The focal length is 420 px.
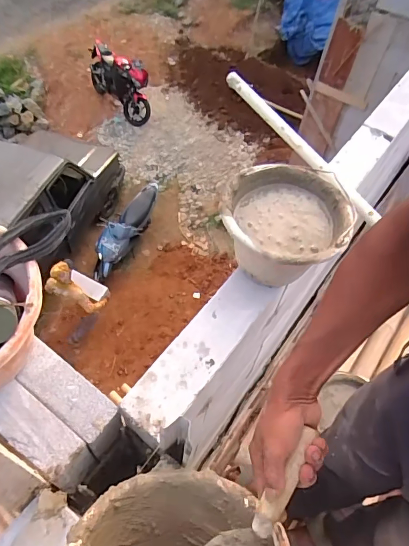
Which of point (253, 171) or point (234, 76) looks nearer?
point (253, 171)

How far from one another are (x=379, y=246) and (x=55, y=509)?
588 millimetres

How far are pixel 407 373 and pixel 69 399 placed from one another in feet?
1.801

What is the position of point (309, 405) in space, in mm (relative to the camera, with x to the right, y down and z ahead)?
(118, 149, 471)

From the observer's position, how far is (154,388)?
0.756m

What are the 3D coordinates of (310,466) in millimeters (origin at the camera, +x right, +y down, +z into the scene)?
(116, 212, 459)

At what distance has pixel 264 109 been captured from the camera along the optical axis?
3.854 feet

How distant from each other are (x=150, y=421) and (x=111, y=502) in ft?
0.611

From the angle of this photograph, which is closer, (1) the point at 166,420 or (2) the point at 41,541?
(2) the point at 41,541

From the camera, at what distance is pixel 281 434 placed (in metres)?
0.450

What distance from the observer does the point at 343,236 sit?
781 millimetres

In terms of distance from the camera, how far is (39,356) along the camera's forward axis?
76.5 centimetres

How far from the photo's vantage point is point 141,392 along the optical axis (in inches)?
29.47

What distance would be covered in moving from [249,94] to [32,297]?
2.951ft

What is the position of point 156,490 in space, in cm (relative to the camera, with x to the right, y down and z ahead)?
(-6.7, 30.0, 57.8)

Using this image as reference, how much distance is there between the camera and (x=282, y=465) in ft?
1.458

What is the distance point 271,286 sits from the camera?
0.910 meters

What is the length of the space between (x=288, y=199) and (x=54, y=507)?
2.263ft

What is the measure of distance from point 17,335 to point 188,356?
32.9cm

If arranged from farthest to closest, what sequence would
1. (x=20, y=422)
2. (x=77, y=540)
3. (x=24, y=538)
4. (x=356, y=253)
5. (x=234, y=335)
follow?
1. (x=234, y=335)
2. (x=20, y=422)
3. (x=24, y=538)
4. (x=77, y=540)
5. (x=356, y=253)

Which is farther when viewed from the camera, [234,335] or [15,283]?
[234,335]

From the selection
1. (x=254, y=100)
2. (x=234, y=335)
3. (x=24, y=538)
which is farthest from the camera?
(x=254, y=100)

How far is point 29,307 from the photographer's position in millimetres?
591
